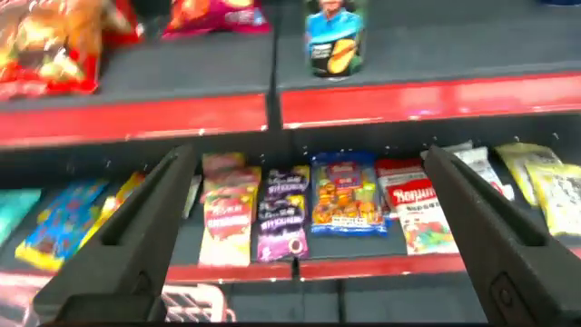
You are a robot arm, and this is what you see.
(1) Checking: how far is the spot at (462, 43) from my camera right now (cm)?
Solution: approximately 36.0 cm
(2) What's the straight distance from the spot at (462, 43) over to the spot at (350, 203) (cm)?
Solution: approximately 39.2 cm
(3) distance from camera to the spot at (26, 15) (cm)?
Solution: approximately 36.0 cm
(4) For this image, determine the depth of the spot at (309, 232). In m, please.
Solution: approximately 0.656 m
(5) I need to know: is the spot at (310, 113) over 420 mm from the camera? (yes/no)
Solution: no
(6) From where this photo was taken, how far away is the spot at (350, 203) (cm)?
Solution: approximately 66.8 cm
